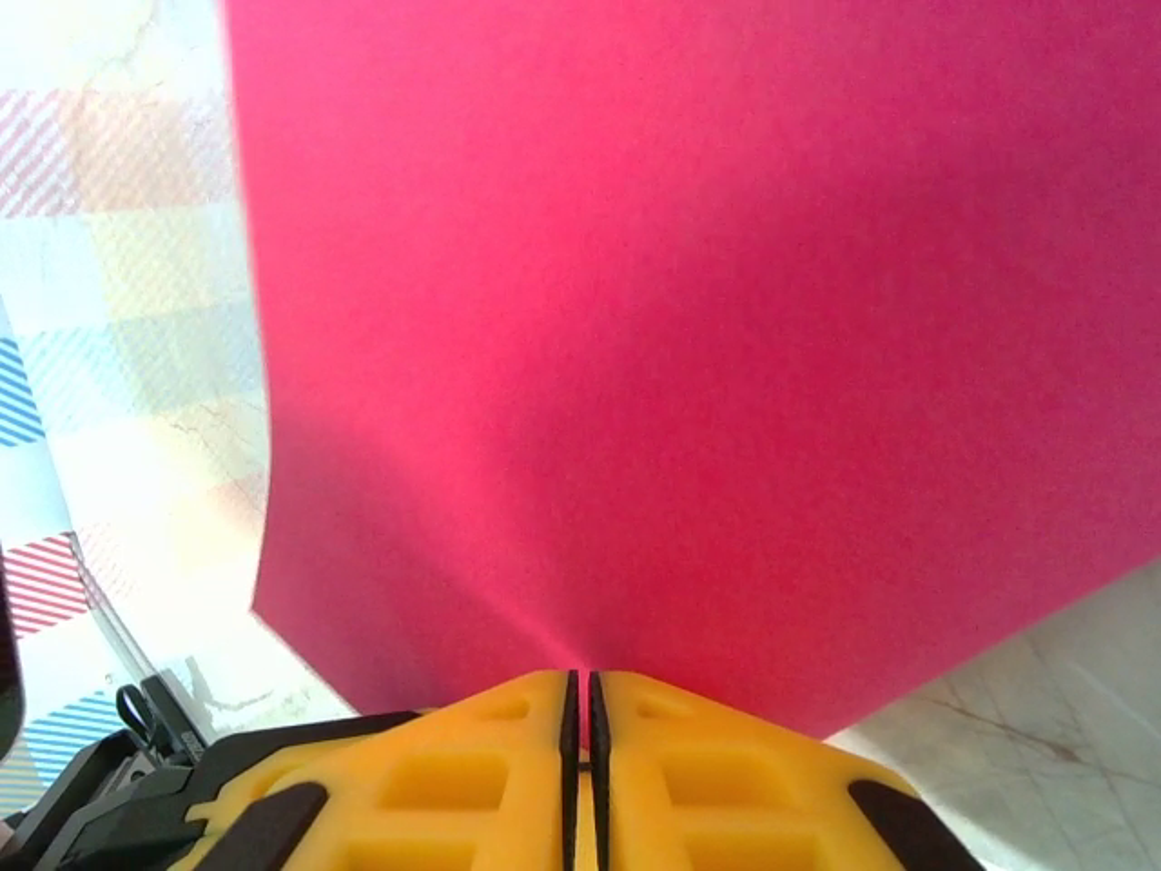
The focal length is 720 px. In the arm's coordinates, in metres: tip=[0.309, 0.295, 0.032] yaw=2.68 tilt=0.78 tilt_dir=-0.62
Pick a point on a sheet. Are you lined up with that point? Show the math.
Sheet: at (653, 327)
Where the gripper would land if it went straight down: (674, 641)
Error right in the picture ~ -0.004 m
Error up in the picture ~ 0.047 m
Picture right, in the arm's axes = (cos(yaw), sin(yaw)) = (cos(2.68), sin(2.68)) = (-0.895, 0.445)
Picture up, in the arm's axes = (-sin(yaw), cos(yaw)) = (-0.445, -0.895)
Move = error right * picture right + error up * picture up = -0.004 * (-0.895, 0.445) + 0.047 * (-0.445, -0.895) = (-0.017, -0.044) m
New position = tip + move = (0.309, 0.295) + (-0.017, -0.044) = (0.292, 0.251) m
Distance to move = sqrt((-0.017)**2 + (-0.044)**2) = 0.047 m
Lined up (within 0.02 m)? 0.047 >= 0.02, so no
